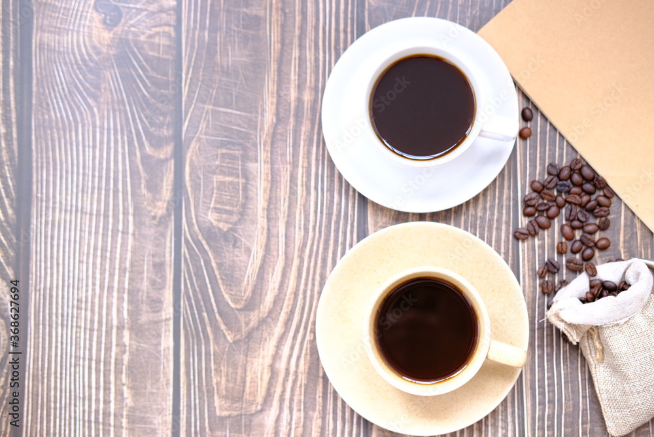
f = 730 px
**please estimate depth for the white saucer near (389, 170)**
approximately 54.2 cm

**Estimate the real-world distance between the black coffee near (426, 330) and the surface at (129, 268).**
approximately 23.5 cm

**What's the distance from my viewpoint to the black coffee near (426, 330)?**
approximately 51.9 cm

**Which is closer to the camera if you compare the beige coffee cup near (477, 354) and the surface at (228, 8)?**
the beige coffee cup near (477, 354)

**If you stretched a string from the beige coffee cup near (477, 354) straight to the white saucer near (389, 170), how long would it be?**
approximately 14.7 cm

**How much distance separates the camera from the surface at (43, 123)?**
approximately 57.5 cm

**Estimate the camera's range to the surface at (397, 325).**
approximately 51.8 cm

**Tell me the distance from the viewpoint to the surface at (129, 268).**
approximately 57.3 cm

